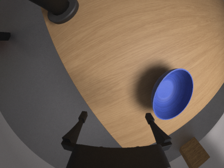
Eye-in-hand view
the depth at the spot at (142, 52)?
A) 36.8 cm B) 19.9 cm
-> B)
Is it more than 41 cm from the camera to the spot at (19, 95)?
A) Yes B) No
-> A)
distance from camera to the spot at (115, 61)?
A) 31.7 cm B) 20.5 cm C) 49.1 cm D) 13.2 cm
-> B)
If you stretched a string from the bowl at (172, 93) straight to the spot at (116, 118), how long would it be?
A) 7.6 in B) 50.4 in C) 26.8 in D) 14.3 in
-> A)
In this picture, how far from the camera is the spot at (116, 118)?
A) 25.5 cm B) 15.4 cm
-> A)
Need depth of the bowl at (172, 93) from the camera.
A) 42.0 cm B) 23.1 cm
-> B)
